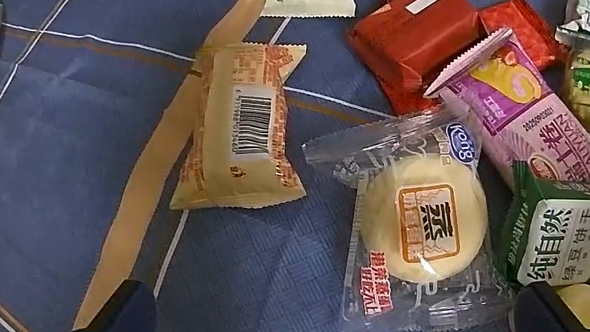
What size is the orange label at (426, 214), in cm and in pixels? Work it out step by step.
Physical size ≈ 3.0 cm
Endpoints: (424, 186), (431, 260)
Apparent size = √((431 - 424)² + (260 - 186)²) = 74 px
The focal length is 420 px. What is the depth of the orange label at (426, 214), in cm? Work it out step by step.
Distance = focal length × physical size / apparent size = 420 × 3.0 / 74 = 17.0 cm
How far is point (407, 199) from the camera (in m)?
0.168
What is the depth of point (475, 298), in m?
0.167
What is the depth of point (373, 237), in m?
0.170
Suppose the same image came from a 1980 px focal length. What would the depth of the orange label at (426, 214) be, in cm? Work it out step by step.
Distance = focal length × physical size / apparent size = 1980 × 3.0 / 74 = 80.3 cm
